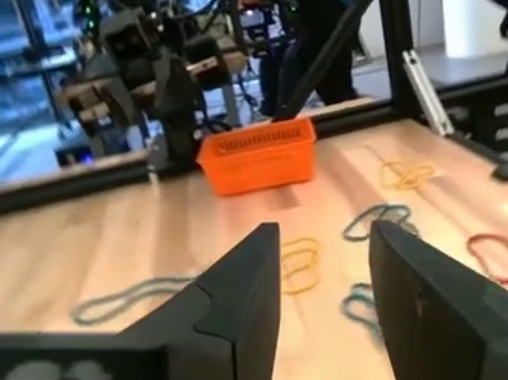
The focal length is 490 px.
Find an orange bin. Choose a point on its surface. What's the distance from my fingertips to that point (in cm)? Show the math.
Where the fingertips would meet: pixel (330, 244), depth ≈ 11.0 cm
Orange bin: pixel (256, 158), depth ≈ 62.4 cm
Ahead = object depth − fingertip depth = 62.4 − 11.0 = 51.4 cm
Right of the fingertips ≈ -4.6 cm
Down from the fingertips ≈ -1.9 cm
Total distance = √(ahead² + right² + down²) = √(51.4² + (-4.6)² + (-1.9)²) = 51.6 cm
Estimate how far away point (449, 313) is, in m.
0.068
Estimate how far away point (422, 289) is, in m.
0.077
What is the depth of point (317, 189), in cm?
61.3
